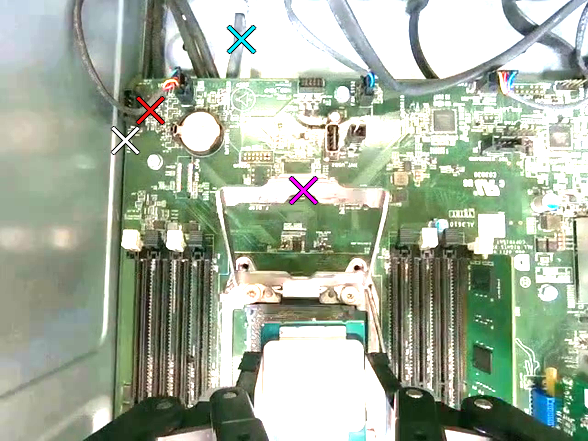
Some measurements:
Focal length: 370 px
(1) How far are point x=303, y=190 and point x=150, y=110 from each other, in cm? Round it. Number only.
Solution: 9
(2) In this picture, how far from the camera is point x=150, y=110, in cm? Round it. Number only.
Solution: 19
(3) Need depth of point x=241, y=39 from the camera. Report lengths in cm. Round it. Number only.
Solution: 20
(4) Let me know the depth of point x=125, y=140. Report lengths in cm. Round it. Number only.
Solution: 19
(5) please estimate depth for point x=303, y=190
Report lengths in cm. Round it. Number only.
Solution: 18
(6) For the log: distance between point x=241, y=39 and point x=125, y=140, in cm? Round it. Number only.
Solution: 8
